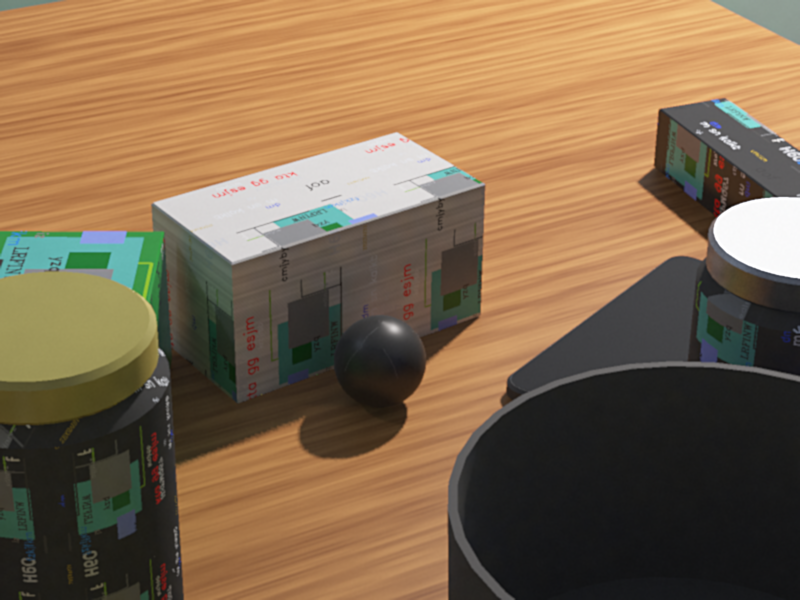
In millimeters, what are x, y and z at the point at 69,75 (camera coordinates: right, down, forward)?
(-201, -137, 1107)

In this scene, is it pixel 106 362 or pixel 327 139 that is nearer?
pixel 106 362

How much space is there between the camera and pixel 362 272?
2.621 feet

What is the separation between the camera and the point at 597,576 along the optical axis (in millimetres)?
674

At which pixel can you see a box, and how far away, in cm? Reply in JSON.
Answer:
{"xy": [318, 259], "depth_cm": 78.0}

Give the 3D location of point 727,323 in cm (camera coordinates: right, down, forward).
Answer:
(12.1, 0.9, 66.9)

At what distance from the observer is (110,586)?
56.4 centimetres

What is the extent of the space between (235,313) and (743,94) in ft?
1.462

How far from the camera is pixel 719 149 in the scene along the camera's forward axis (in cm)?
93.7

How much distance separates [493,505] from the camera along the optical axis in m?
0.620

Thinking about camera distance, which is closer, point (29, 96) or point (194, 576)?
point (194, 576)

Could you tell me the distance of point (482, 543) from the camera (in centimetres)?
62.0

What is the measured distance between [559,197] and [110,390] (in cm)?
47.0

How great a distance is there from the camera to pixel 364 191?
0.812m

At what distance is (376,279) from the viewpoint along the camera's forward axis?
0.806 meters

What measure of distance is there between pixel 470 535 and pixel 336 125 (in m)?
0.479

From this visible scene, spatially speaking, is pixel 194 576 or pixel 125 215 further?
pixel 125 215

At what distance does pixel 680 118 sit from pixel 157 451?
490mm
